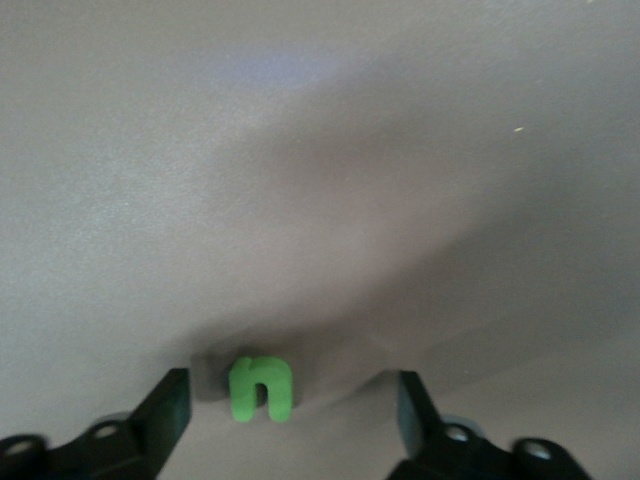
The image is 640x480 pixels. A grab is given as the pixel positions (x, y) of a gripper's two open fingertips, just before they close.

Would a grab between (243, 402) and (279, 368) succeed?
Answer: No

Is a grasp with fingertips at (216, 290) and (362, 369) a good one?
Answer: No

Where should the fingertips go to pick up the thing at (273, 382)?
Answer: [[207, 384], [322, 387]]

